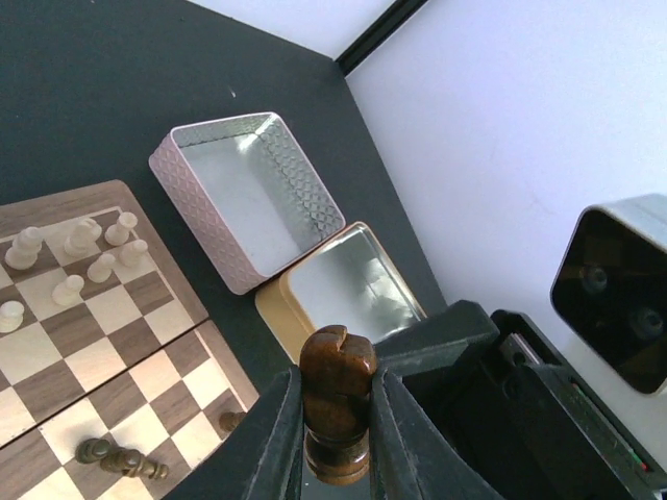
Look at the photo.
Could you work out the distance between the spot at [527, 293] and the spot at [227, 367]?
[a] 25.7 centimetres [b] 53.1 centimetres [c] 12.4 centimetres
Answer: [b]
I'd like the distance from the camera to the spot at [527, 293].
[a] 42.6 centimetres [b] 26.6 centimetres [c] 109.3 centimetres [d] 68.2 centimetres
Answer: [d]
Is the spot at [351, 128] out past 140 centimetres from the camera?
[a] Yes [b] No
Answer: [b]
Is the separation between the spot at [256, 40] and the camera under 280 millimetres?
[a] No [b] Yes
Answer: [a]
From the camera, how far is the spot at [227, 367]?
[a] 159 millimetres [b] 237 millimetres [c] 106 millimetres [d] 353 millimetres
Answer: [d]
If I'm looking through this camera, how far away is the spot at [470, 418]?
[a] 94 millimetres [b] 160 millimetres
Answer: [b]
